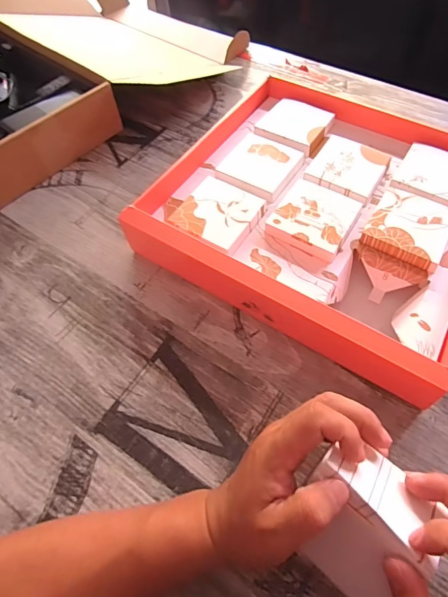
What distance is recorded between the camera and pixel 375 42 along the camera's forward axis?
175.0 centimetres

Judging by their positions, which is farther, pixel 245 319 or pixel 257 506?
pixel 245 319

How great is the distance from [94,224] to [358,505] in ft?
1.449

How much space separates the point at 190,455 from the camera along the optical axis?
0.401 meters

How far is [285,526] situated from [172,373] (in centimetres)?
20.2

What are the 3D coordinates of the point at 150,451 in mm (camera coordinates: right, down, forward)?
(-66, 138, 406)

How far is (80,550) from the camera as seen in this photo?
1.050 ft

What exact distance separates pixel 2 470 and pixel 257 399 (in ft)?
0.782

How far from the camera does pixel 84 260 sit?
0.516 metres

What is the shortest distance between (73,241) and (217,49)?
523 mm

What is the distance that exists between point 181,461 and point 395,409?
20.8 centimetres

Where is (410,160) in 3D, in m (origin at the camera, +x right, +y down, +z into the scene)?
(0.241, -0.179, 0.488)

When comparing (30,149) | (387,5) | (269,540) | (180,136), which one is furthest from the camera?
(387,5)

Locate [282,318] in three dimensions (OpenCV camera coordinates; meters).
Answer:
(0.063, 0.018, 0.429)

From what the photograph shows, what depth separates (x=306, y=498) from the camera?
0.270 metres

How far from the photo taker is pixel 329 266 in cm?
43.8

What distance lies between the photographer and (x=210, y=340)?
1.480 feet

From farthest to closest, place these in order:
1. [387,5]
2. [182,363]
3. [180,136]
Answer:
[387,5]
[180,136]
[182,363]

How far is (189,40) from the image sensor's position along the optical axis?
2.631ft

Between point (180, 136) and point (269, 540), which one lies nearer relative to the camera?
point (269, 540)

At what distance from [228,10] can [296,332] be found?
215.6 centimetres

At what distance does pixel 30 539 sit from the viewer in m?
0.332

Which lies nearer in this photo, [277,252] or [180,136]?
[277,252]
